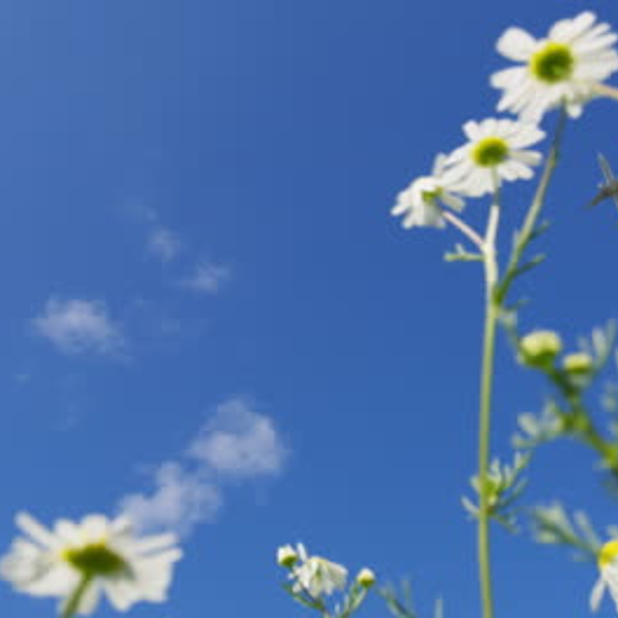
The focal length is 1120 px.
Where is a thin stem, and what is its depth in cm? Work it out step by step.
Location: (532, 211)
Edges: (499, 303), (567, 115)
Apparent size = sqrt((567 - 499)^2 + (303 - 115)^2) = 200 px
Real size ≈ 5.0 cm
Depth = focal length * real size / apparent size = 1120 * 5.0 / 200 = 28.0 cm
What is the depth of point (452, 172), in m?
0.375
